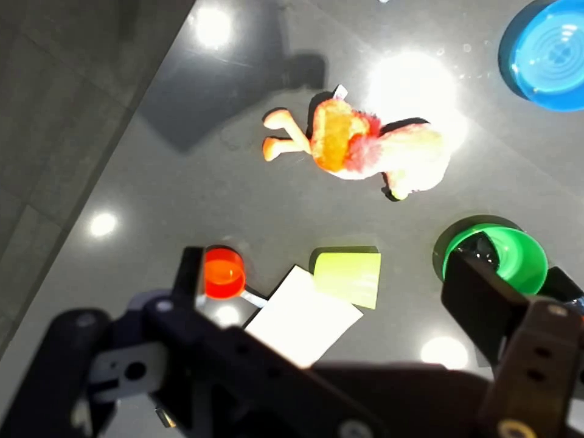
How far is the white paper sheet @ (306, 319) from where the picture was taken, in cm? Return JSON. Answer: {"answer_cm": 69.8}
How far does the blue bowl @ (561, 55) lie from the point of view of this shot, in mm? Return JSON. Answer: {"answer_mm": 511}
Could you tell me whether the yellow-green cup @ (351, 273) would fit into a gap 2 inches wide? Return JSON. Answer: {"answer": false}
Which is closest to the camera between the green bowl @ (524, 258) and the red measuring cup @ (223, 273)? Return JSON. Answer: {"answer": "green bowl"}
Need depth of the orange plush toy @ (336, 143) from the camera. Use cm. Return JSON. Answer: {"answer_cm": 53.0}
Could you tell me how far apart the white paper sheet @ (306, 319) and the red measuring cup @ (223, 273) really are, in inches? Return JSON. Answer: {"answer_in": 5.8}
